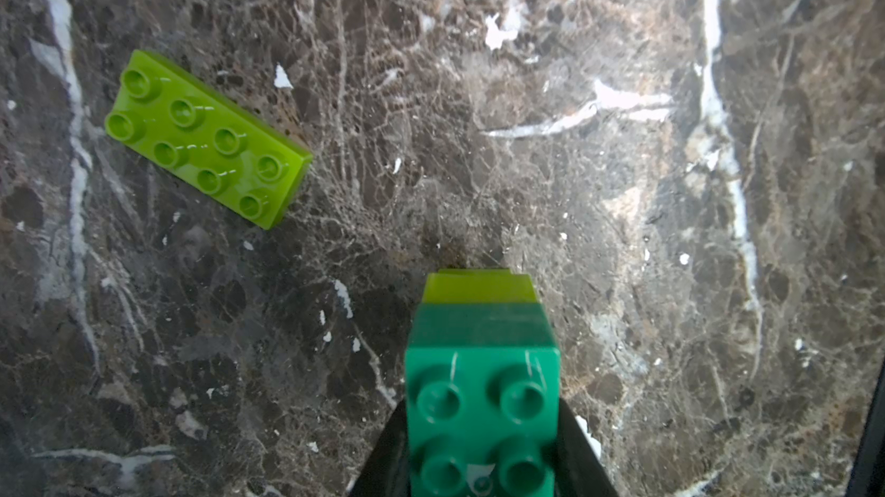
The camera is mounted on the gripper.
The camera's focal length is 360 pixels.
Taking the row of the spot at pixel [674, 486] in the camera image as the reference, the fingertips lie above it.
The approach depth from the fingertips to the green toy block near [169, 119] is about 64 millimetres.
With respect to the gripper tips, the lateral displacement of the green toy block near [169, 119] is 107 millimetres to the left.
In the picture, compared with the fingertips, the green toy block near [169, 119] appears higher.
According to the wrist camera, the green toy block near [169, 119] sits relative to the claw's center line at 59 millimetres up.
